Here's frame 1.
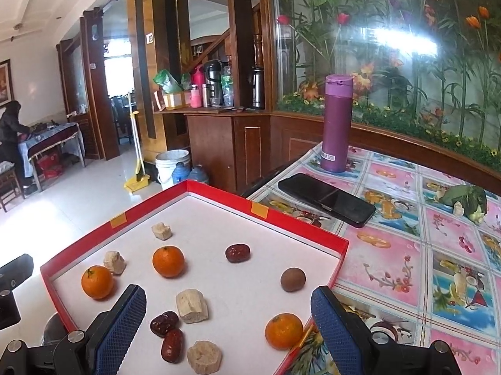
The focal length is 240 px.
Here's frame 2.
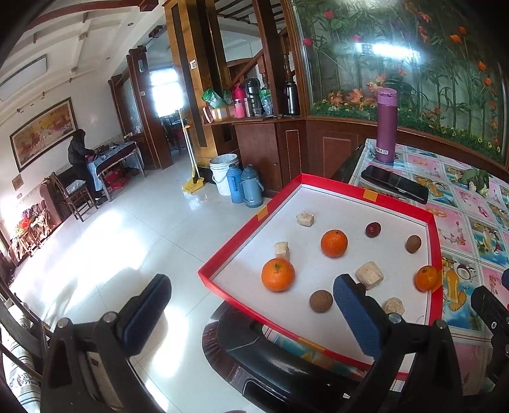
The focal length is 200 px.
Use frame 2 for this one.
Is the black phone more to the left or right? right
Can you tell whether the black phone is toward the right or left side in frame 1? right
